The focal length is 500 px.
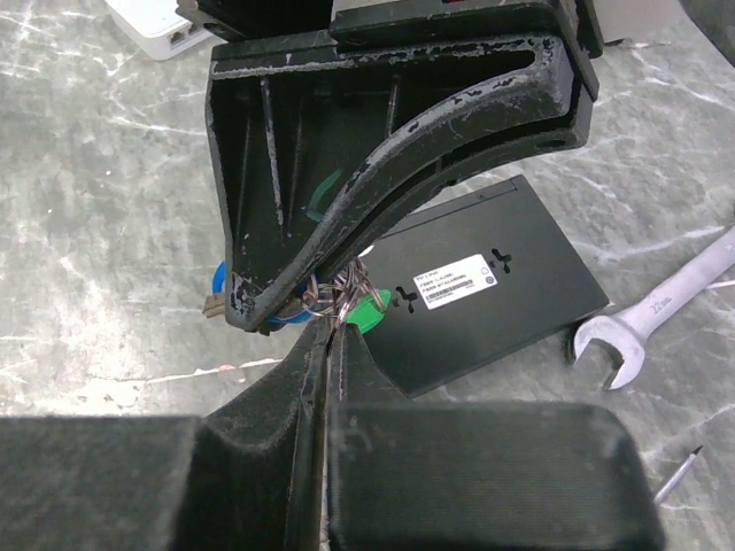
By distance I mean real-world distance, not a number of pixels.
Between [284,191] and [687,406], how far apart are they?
282 mm

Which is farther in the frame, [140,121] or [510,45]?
[140,121]

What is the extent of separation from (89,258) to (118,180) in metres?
0.060

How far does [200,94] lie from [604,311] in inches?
12.70

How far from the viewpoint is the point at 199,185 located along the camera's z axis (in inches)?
13.19

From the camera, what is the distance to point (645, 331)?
1.018 ft

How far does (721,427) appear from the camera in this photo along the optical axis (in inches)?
11.64

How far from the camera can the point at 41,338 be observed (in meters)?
0.282

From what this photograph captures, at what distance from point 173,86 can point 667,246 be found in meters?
0.374

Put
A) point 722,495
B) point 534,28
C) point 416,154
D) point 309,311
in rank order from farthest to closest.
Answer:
point 722,495, point 309,311, point 416,154, point 534,28

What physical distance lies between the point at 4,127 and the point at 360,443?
419 mm

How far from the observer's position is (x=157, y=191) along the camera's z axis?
1.084 feet

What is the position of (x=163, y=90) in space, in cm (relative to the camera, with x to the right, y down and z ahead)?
(-15.3, -13.9, 36.7)

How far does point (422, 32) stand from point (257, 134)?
0.222 feet

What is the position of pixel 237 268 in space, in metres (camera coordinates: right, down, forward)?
(-0.043, -0.003, 0.163)

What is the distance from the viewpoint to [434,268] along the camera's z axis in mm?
295

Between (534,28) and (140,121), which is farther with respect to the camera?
(140,121)

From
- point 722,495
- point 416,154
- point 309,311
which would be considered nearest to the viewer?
point 416,154

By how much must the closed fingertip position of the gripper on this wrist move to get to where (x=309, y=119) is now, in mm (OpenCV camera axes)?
(-7, -63, -5)

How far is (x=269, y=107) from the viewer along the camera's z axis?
0.138 m

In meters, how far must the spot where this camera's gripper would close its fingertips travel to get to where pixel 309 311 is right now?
0.017

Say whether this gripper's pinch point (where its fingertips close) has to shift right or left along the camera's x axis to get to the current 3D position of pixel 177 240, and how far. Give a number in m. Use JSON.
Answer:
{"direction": "left", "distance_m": 0.113}

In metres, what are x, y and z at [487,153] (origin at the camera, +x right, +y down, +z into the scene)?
(0.032, -0.033, 0.135)

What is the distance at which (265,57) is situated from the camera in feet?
0.438

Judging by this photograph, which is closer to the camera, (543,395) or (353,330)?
(353,330)

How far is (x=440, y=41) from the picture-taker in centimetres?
10.7

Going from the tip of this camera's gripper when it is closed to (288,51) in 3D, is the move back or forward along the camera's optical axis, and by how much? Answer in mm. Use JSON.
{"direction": "back", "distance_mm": 20}
